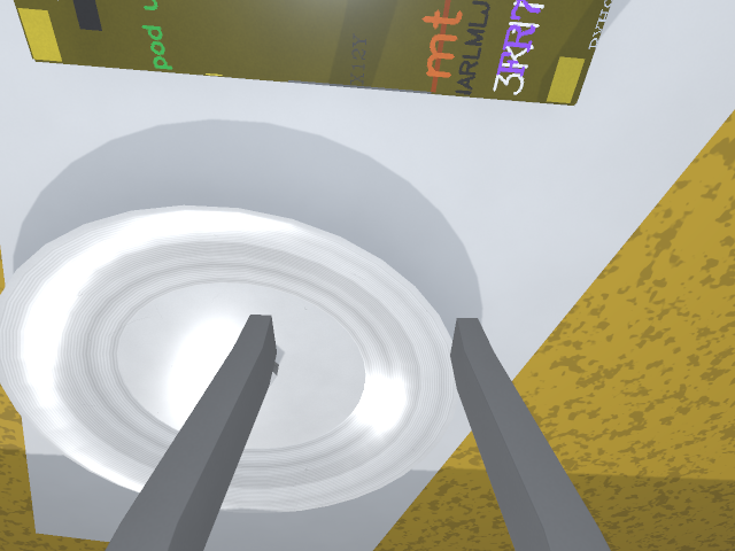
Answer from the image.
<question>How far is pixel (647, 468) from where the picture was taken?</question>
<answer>Roughly 13.6 inches</answer>
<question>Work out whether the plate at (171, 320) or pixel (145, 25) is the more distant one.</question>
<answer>The plate at (171, 320)</answer>
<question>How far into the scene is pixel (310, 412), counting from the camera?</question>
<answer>Roughly 11.2 inches</answer>
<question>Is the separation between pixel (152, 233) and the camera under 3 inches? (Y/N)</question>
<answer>N</answer>
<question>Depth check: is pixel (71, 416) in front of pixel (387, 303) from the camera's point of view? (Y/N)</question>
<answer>N</answer>
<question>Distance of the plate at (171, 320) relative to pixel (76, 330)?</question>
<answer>Roughly 1.8 inches</answer>
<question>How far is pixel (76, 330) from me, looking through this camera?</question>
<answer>Roughly 9.0 inches</answer>
